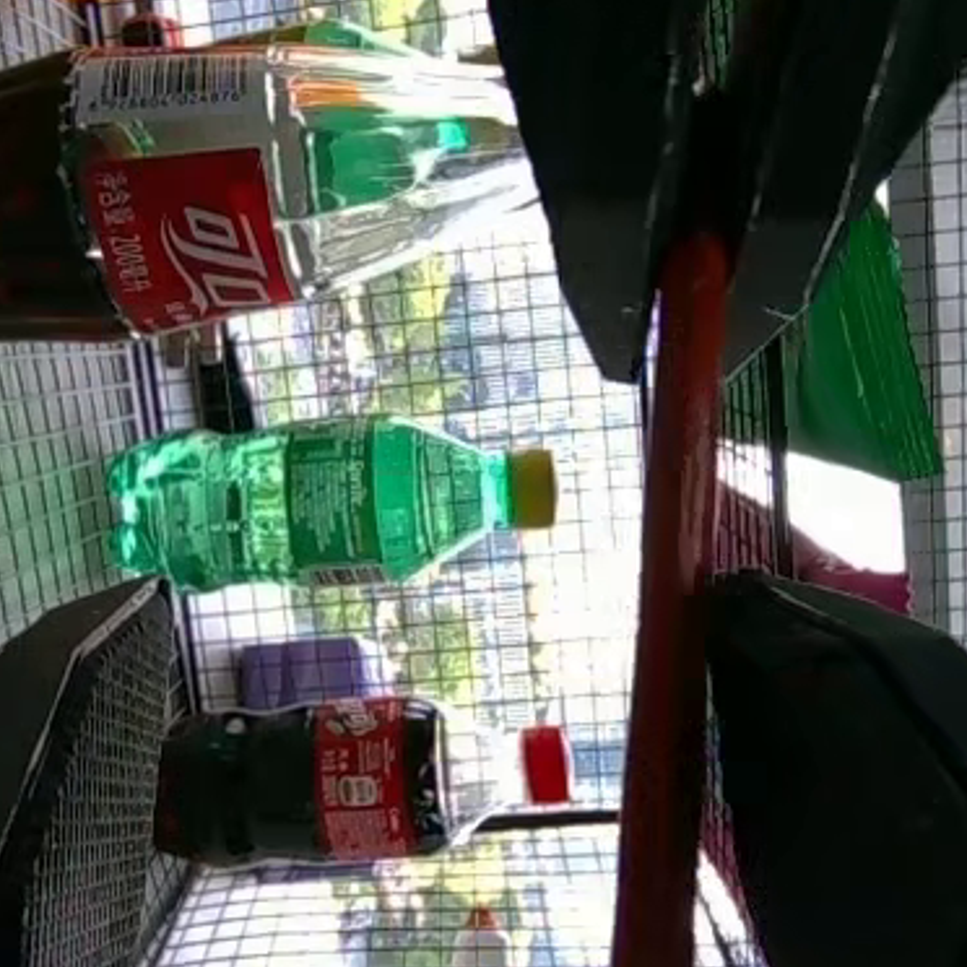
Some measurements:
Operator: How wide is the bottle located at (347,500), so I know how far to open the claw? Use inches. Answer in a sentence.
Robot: Width-wise, the bottle located at (347,500) comes in at 2.2 inches.
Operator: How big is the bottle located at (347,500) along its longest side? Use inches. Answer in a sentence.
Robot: Lengthwise, the bottle located at (347,500) comes in at around 6.2 inches.
